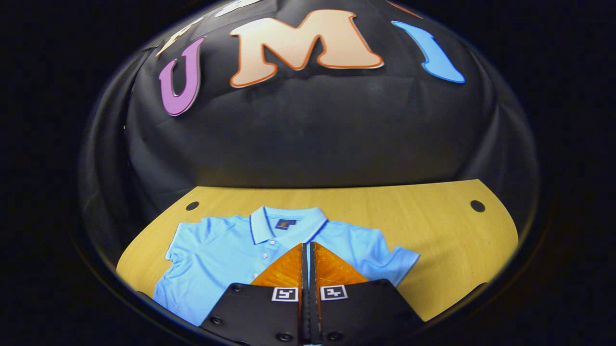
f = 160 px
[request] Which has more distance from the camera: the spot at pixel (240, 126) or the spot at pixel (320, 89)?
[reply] the spot at pixel (240, 126)
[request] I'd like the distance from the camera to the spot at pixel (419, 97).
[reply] 9.5 inches
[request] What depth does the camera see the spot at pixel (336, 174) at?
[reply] 15.1 inches
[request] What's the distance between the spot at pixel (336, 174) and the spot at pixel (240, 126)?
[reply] 11.1 inches
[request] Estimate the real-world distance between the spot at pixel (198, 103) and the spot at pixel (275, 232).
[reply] 17.6 inches
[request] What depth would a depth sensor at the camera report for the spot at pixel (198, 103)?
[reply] 12.2 inches
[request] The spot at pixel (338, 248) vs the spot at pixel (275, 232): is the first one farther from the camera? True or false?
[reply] false
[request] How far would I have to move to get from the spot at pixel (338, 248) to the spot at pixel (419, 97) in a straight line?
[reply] 15.9 inches
